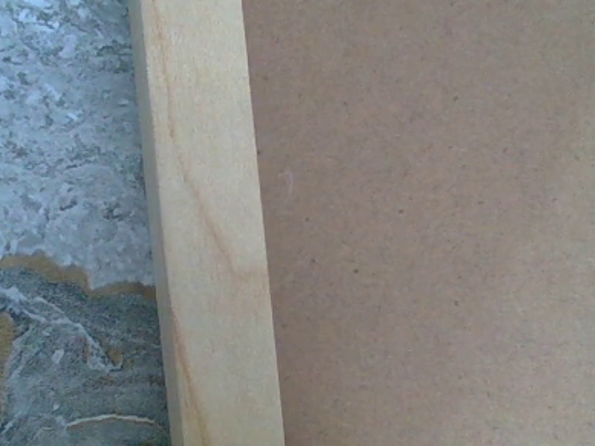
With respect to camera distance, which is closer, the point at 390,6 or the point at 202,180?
the point at 202,180

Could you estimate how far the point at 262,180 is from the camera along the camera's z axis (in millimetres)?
104

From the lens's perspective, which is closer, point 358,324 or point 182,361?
point 182,361

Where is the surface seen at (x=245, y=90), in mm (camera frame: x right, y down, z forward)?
(-8, -19, 89)

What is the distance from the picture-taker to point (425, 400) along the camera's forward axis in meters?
0.11

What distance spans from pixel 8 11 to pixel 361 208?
0.07 metres

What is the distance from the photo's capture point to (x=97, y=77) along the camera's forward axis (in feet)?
0.32

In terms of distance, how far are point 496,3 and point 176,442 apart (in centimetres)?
9.8

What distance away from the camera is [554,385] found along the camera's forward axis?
0.388 ft

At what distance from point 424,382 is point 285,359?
27 millimetres

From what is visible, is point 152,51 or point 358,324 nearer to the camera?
point 152,51

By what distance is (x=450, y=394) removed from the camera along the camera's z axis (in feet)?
0.37

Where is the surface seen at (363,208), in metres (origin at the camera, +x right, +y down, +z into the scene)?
(0.011, -0.002, 0.109)

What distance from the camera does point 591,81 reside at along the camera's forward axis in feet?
0.41

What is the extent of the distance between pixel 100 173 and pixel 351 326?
0.05m

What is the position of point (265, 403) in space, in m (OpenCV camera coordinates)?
(-0.005, 0.026, 0.086)

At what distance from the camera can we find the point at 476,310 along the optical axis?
0.11 meters

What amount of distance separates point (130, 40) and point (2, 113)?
0.93 inches

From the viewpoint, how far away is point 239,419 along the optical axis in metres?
0.09

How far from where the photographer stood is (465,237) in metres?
0.12
